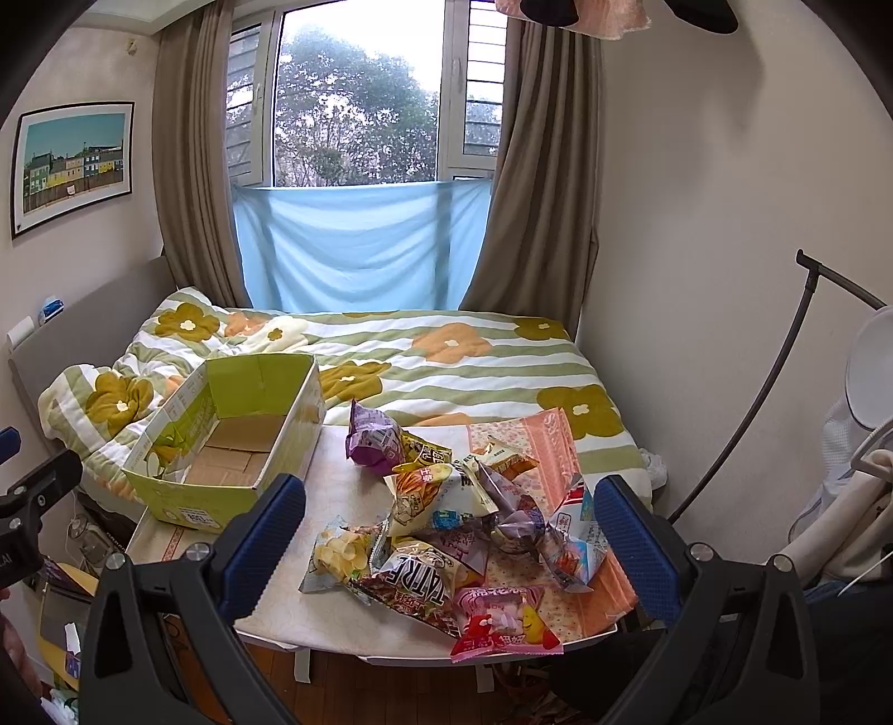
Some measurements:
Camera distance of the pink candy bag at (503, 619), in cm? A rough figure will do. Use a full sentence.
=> In camera coordinates, the pink candy bag at (503, 619) has a depth of 24 cm.
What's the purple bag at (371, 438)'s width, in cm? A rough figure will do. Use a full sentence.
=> The purple bag at (371, 438) is approximately 8 cm in width.
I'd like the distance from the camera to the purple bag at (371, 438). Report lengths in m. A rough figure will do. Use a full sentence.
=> The purple bag at (371, 438) sits 0.41 m from the camera.
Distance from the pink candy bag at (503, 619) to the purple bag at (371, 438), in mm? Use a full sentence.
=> The actual distance between the purple bag at (371, 438) and the pink candy bag at (503, 619) is close to 262 mm.
